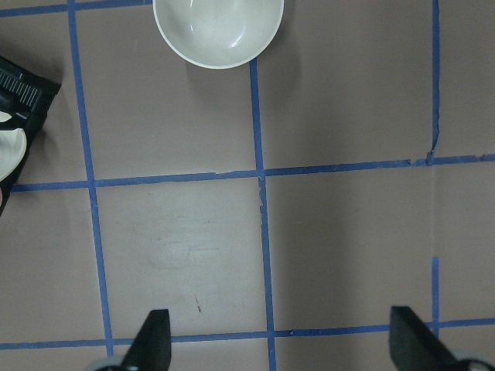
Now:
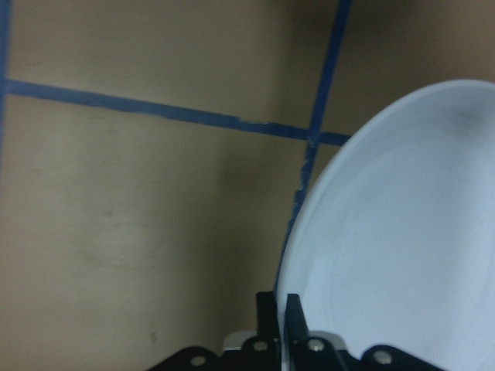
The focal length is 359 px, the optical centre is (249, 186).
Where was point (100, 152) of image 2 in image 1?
[147, 207]
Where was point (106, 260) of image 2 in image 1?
[161, 266]
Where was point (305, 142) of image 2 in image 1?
[257, 177]
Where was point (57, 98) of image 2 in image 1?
[121, 184]
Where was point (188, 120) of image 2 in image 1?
[188, 179]
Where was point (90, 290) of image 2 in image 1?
[157, 285]
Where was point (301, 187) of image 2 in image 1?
[262, 204]
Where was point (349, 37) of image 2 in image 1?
[265, 112]
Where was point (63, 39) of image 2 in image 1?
[119, 154]
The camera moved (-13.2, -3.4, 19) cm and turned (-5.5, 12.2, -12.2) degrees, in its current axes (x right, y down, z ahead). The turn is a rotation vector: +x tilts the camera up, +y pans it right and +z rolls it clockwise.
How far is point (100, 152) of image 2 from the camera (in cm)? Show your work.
In image 1: (147, 207)
Lens distortion: small
Corrected for the turn = (147, 207) rotated by (5.5, -12.2, 12.2) degrees = (59, 140)
Parallax in x = 59 - 100 = -41 px
Pixels from centre = 59 - 249 = -190 px
Depth = (focal length × move right - pixels from centre × move ahead) / parallax = (359 × (-13.2) - (-190) × 19) / (-41) = (-4738.8 - (-3610)) / (-41) = -1128.8 / (-41) = 27.5 cm
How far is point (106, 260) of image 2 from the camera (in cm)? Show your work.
In image 1: (161, 266)
Lens distortion: small
Corrected for the turn = (161, 266) rotated by (5.5, -12.2, 12.2) degrees = (64, 206)
Parallax in y = 206 - 260 = -54 px
Pixels from centre = 206 - 186 = 20 px
Depth = (focal length × move down - pixels from centre × move ahead) / parallax = (359 × (-3.4) - 20 × 19) / (-54) = (-1220.6 - 380) / (-54) = -1600.6 / (-54) = 29.6 cm
